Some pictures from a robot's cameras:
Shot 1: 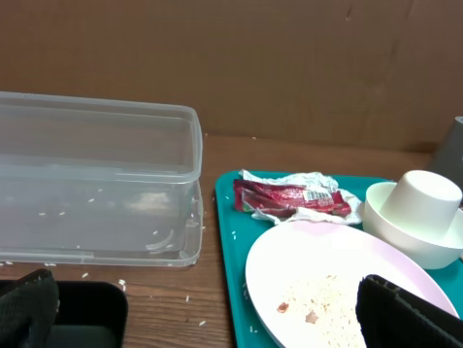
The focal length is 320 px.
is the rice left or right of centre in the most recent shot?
right
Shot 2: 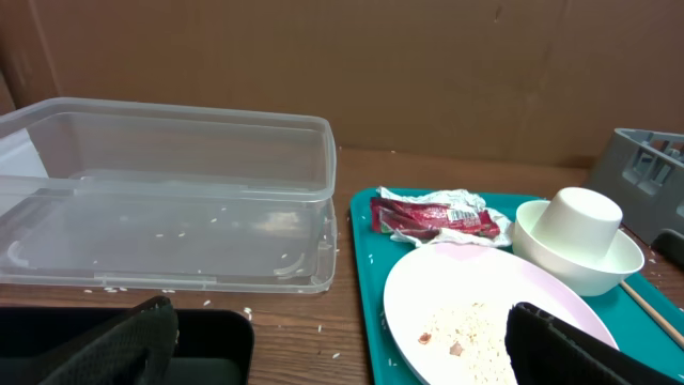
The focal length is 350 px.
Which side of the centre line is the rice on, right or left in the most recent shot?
right
